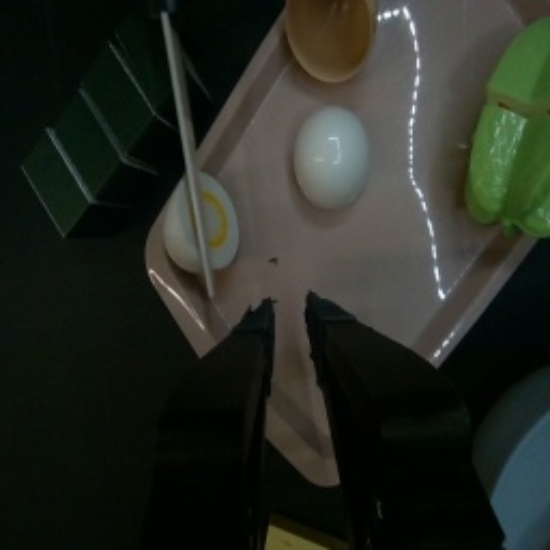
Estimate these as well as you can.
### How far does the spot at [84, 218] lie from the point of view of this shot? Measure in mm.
Maybe 159 mm.

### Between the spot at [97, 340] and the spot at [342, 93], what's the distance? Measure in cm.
17.4 cm

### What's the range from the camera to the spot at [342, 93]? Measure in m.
0.176 m from the camera.

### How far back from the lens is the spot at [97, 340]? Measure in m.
Approximately 0.199 m.

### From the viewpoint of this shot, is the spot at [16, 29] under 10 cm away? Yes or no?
no

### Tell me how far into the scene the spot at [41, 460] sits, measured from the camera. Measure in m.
0.206 m from the camera.

